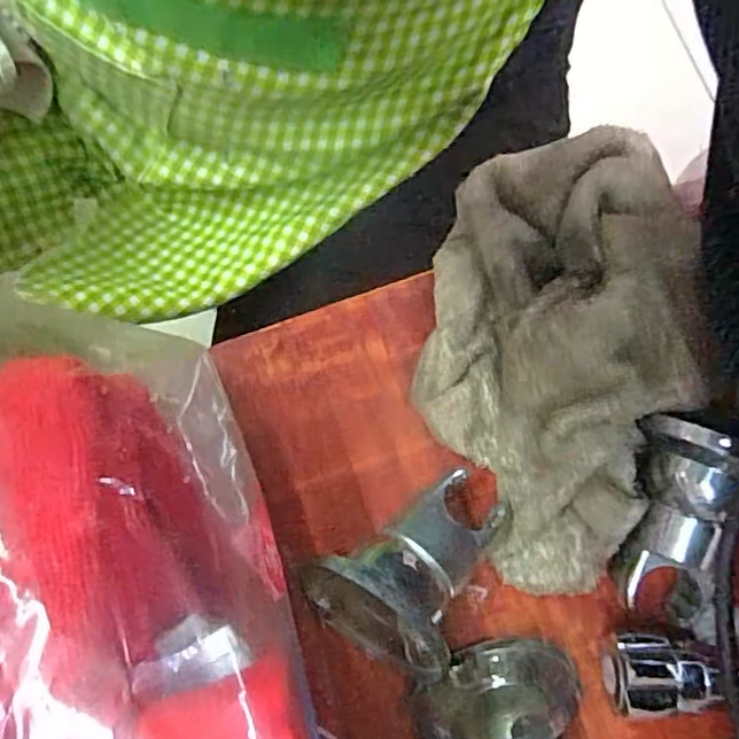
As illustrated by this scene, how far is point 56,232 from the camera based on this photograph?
39.9cm

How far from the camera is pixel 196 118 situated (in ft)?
1.192

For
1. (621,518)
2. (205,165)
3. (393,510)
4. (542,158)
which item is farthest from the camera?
(205,165)

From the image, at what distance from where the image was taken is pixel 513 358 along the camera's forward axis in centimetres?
28.1

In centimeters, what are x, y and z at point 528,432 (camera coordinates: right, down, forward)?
(6.3, 2.6, 27.8)

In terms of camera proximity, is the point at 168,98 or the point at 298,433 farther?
the point at 168,98

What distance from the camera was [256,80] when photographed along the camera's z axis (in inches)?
13.29

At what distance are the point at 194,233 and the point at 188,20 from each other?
144mm

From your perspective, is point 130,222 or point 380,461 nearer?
point 380,461

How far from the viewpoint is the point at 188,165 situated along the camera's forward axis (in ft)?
1.322

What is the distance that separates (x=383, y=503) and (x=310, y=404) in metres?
0.054

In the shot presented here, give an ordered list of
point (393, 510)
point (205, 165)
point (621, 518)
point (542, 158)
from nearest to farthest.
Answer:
point (621, 518), point (393, 510), point (542, 158), point (205, 165)

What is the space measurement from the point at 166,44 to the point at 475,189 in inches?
6.15

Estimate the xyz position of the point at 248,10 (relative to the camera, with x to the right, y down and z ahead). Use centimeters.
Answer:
(-5.1, -14.9, 30.1)

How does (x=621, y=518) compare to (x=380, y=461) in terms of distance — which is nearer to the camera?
(x=621, y=518)

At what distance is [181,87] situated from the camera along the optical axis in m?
0.343

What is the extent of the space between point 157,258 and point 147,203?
0.137ft

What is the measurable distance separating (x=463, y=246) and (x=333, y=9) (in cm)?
11.2

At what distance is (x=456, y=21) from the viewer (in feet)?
1.119

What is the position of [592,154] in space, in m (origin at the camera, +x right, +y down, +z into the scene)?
(0.095, -0.091, 0.313)

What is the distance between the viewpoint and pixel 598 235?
0.937 feet

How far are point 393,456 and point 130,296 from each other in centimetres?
18.7

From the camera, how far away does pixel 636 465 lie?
272mm
